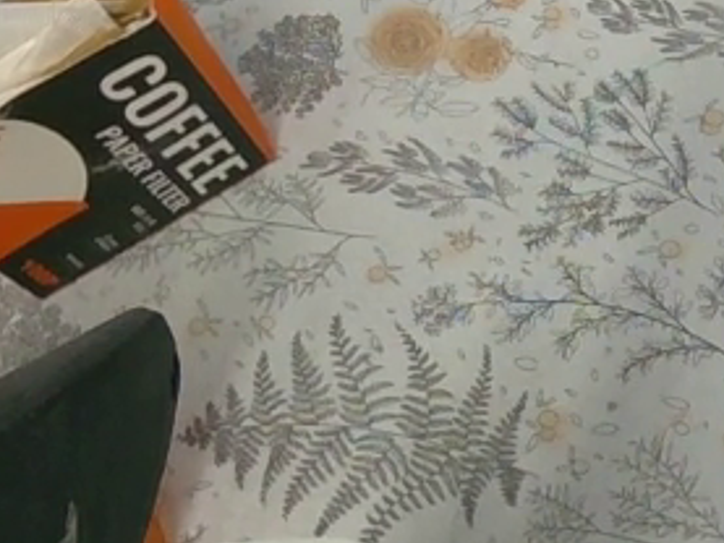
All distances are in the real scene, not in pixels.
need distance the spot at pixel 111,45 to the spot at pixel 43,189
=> Around 87 mm
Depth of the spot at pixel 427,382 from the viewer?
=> Around 507 mm
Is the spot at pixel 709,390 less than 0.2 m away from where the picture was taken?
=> No
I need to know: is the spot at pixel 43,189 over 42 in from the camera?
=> No
